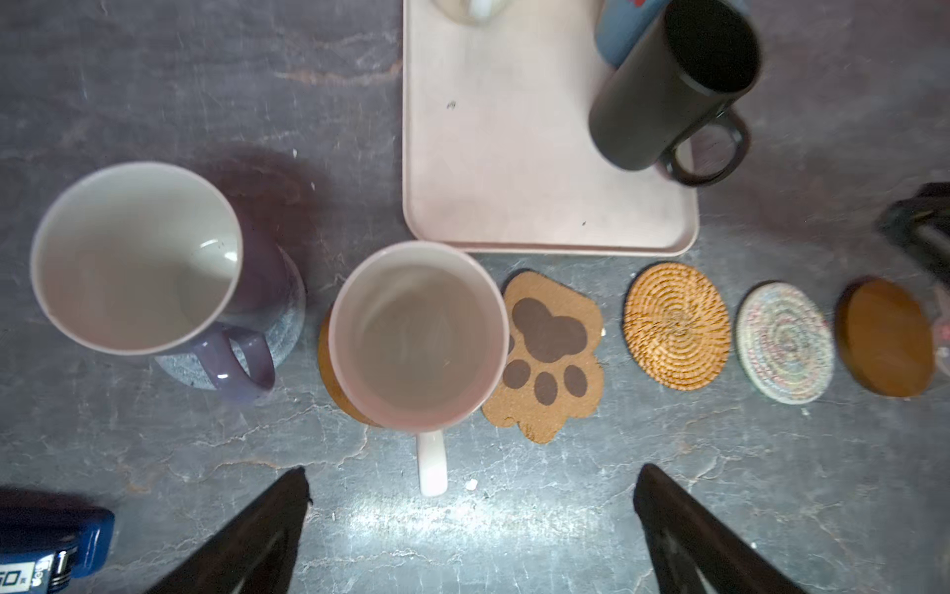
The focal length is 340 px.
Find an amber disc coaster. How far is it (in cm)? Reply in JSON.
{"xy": [674, 312], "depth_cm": 30.2}
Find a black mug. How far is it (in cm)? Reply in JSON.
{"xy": [704, 25], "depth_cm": 25.5}
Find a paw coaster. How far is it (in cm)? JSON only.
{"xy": [549, 388], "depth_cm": 27.1}
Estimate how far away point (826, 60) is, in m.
0.391
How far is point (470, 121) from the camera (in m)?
0.297
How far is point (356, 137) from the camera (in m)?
0.280
